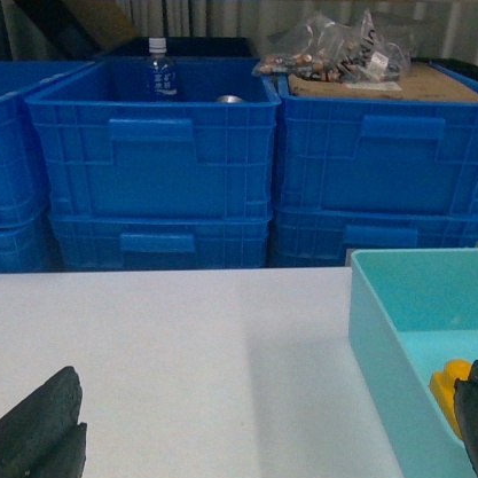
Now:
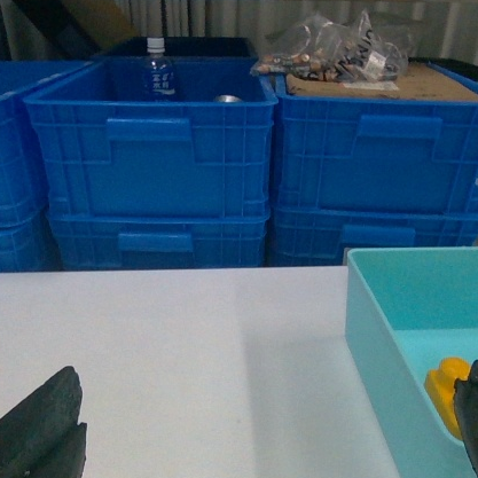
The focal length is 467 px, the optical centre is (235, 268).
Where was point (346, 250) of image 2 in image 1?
[349, 251]
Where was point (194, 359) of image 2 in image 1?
[196, 360]
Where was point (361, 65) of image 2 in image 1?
[364, 66]
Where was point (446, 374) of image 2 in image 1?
[451, 375]
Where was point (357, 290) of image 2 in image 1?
[360, 291]
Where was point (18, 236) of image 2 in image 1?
[20, 237]
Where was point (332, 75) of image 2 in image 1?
[335, 75]
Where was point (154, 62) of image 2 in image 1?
[155, 62]
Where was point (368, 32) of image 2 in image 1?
[370, 32]
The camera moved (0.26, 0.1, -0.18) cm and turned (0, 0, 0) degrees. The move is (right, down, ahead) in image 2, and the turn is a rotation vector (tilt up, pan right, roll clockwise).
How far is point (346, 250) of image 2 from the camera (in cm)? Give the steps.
Same point in image 1: (349, 251)
Lens distortion: small
Without the rotation = (349, 251) rotated by (0, 0, 0) degrees = (349, 251)
Shift in x = 349 − 346 = 3 px, too small to triangulate
Estimated depth ≈ 69.7 cm
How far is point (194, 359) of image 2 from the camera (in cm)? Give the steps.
Same point in image 1: (196, 360)
Lens distortion: small
Without the rotation = (196, 360) rotated by (0, 0, 0) degrees = (196, 360)
Shift in x = 196 − 194 = 2 px, too small to triangulate
Estimated depth ≈ 46.7 cm
